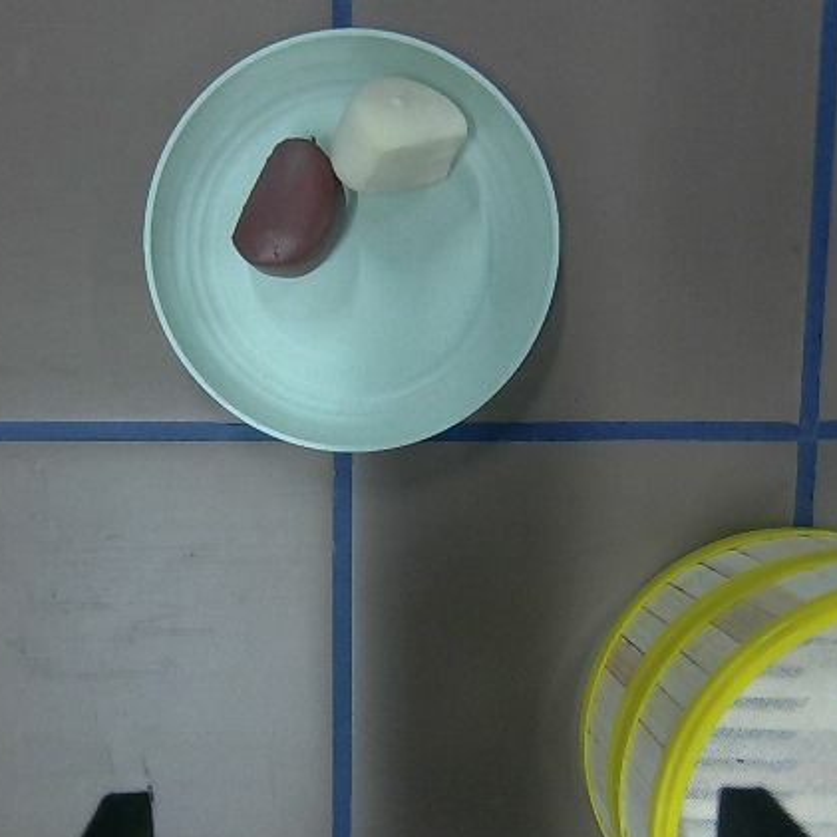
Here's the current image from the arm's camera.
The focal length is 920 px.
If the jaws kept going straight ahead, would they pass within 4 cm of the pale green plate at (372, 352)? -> No
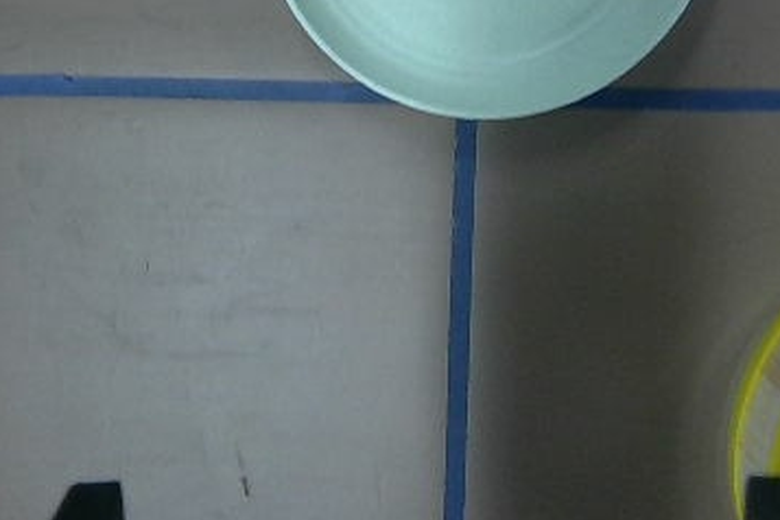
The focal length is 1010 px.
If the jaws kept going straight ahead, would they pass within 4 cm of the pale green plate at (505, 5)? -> No
